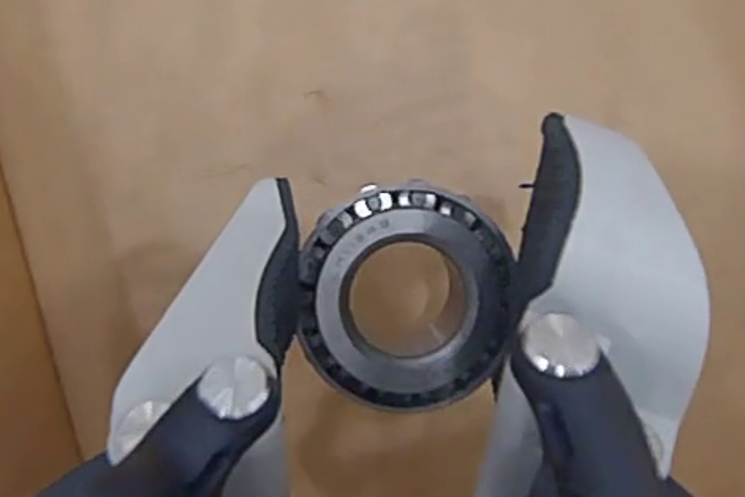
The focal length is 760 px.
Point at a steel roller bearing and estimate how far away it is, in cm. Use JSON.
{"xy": [378, 372], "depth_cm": 12.4}
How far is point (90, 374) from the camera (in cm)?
16.8
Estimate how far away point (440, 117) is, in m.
0.170
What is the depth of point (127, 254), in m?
0.170
